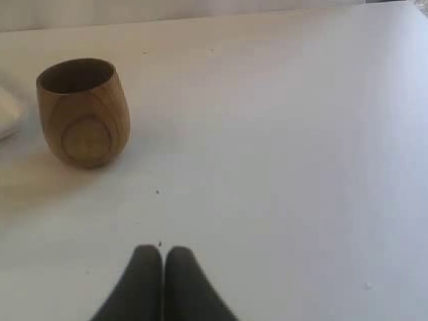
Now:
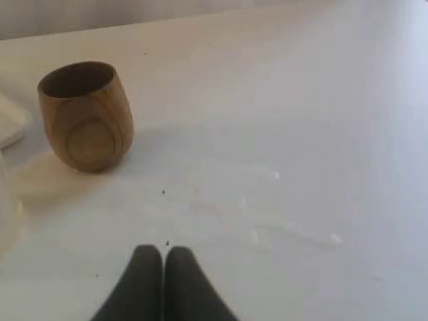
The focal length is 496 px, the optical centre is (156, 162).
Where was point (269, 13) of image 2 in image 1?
[268, 19]
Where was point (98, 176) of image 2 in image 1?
[93, 172]
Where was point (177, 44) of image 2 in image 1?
[176, 45]
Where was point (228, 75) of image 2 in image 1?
[226, 78]
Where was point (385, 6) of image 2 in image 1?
[383, 17]
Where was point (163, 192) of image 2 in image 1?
[157, 191]
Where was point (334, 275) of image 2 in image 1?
[326, 280]
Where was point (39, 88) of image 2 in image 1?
[38, 82]
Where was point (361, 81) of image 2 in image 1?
[358, 90]
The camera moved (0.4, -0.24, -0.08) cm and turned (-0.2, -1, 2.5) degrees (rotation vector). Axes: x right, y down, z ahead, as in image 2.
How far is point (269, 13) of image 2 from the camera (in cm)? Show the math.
Match in image 1: (268, 19)
Lens distortion: small
Corrected for the turn = (268, 19) rotated by (0.2, 1, -2.5) degrees = (271, 12)
Disparity in x = 271 - 269 = 2 px, too small to triangulate
Depth by eye ≈ 73.8 cm
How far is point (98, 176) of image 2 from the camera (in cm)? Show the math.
Match in image 1: (93, 172)
Lens distortion: small
Corrected for the turn = (93, 172) rotated by (0.2, 1, -2.5) degrees = (102, 173)
Disparity in x = 102 - 98 = 4 px, too small to triangulate
Depth by eye ≈ 46.5 cm
